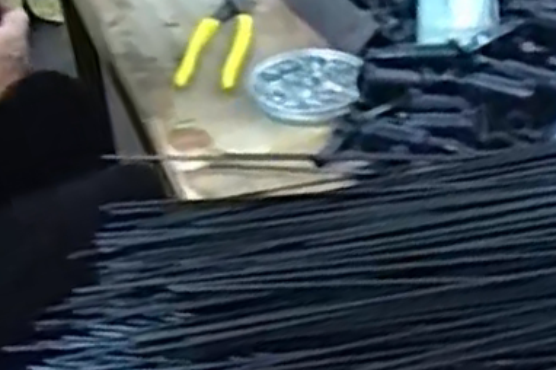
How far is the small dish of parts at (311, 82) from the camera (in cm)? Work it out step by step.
Opposite edges: (247, 86), (358, 86)
True size ≈ 8.6 cm
Size in the image = 358 - 247 = 111 px
Focal length ≈ 910 px
Distance from the camera = focal length * true size / size in the image = 910 * 8.6 / 111 = 70.5 cm
